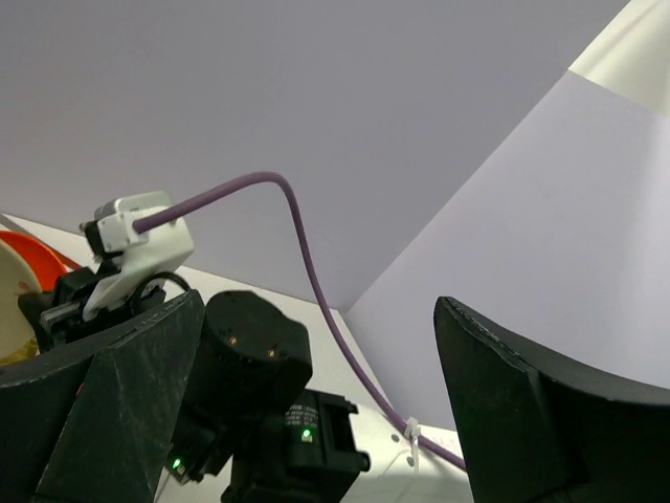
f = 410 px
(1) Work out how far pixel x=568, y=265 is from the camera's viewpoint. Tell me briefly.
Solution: Around 0.869 metres.
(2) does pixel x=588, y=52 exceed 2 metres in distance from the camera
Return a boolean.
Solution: False
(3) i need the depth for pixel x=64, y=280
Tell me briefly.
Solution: 0.250 metres, roughly.
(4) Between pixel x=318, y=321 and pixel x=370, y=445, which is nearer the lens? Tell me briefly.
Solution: It looks like pixel x=370, y=445 is nearer.
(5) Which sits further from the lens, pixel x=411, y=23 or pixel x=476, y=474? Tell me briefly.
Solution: It would be pixel x=411, y=23.
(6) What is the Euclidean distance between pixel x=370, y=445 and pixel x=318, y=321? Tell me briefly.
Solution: 0.814 metres
